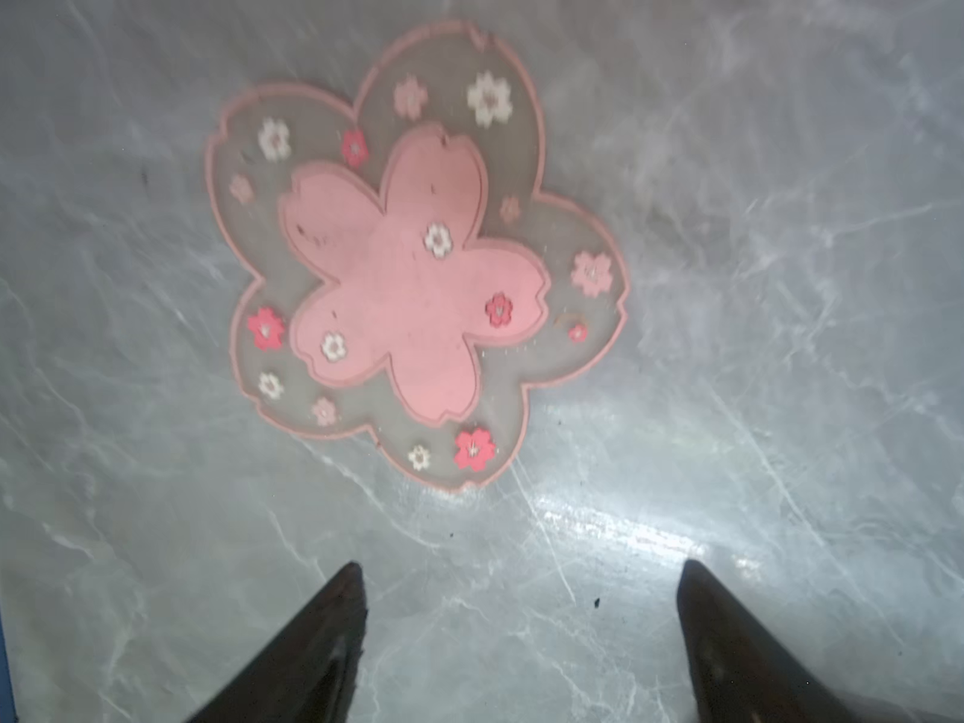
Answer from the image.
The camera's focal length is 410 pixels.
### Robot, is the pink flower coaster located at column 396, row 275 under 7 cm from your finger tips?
no

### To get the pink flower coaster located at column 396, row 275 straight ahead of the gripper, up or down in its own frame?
up

